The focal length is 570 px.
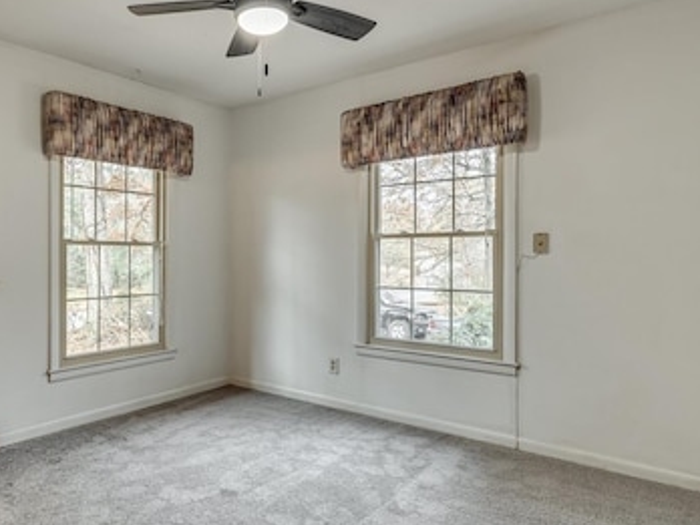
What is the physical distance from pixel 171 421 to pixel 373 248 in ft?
6.34

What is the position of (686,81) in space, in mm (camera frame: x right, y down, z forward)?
(1671, -934, 3305)

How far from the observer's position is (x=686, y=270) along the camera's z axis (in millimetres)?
3322

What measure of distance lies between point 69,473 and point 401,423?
2250 mm

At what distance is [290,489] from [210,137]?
3066 millimetres

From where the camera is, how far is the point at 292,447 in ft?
11.6

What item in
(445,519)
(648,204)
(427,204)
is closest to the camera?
(445,519)

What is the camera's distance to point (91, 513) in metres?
2.45

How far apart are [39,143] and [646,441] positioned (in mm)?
3979

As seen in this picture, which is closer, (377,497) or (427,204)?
(377,497)

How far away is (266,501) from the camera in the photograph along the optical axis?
2.76 metres

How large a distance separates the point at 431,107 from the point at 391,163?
529mm

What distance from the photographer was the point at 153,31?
10.5 feet

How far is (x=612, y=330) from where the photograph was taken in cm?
351

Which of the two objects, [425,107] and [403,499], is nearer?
[403,499]

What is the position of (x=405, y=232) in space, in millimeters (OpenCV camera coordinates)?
(353, -219, 4227)

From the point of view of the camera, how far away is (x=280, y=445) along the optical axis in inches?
140

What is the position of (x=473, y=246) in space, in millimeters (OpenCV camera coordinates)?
(762, -108, 3955)

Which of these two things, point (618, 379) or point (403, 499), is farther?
point (618, 379)

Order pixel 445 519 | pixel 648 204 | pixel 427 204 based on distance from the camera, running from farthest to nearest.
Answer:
pixel 427 204, pixel 648 204, pixel 445 519

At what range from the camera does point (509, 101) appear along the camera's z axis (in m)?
3.64

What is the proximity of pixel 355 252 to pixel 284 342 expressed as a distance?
39.8 inches

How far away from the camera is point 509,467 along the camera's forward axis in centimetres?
344
